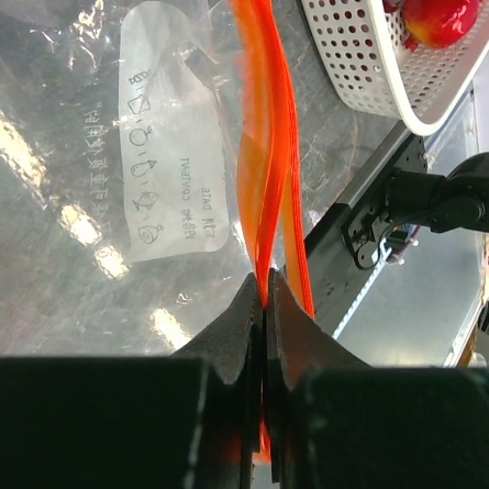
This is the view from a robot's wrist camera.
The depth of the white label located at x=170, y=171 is 30 centimetres.
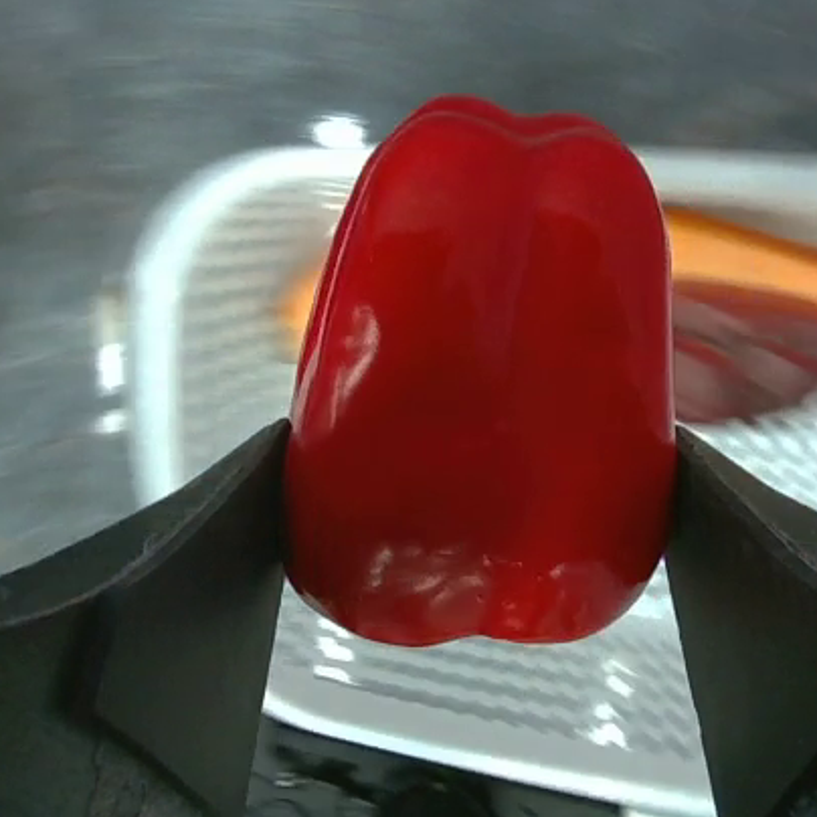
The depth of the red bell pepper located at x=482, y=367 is 12 centimetres.
